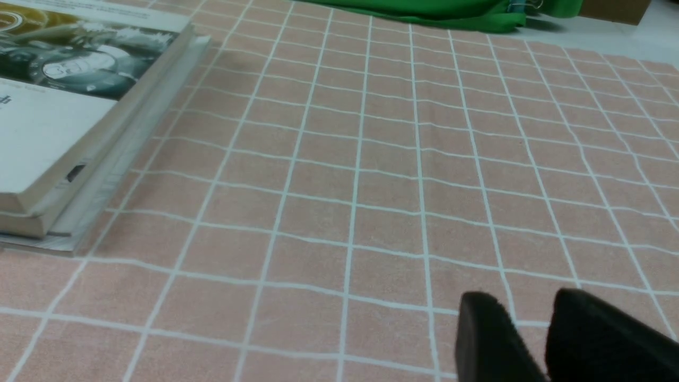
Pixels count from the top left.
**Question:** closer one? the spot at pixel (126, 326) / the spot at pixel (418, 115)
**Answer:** spot at pixel (126, 326)

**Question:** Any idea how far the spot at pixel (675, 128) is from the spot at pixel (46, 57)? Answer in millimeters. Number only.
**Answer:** 573

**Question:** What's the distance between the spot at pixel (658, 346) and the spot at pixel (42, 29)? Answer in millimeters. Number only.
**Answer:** 450

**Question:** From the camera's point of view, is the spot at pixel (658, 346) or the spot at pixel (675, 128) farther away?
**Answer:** spot at pixel (675, 128)

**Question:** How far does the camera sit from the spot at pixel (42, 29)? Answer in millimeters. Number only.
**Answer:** 386

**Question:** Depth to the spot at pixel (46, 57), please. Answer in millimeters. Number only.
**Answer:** 354

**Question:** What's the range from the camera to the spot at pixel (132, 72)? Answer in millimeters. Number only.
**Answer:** 357

